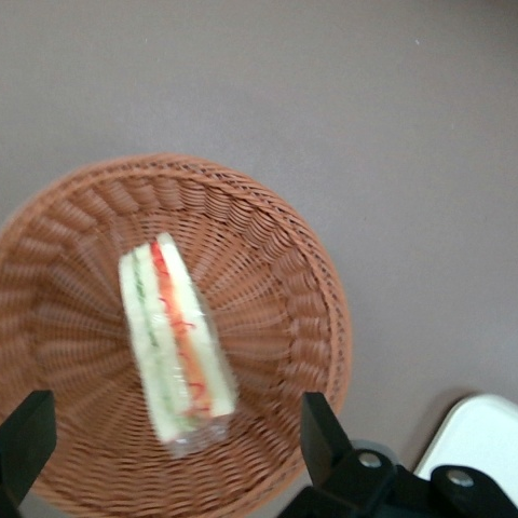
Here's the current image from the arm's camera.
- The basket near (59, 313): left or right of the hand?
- Left.
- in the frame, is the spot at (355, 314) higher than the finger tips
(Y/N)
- Y.
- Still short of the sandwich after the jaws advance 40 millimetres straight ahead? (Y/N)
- Y.
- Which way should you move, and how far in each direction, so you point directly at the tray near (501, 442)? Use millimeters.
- Right by 279 millimetres; down by 146 millimetres.
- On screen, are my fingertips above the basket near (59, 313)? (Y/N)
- N.
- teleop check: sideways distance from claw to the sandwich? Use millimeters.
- Left by 13 millimetres.
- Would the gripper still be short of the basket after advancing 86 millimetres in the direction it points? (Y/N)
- Y.
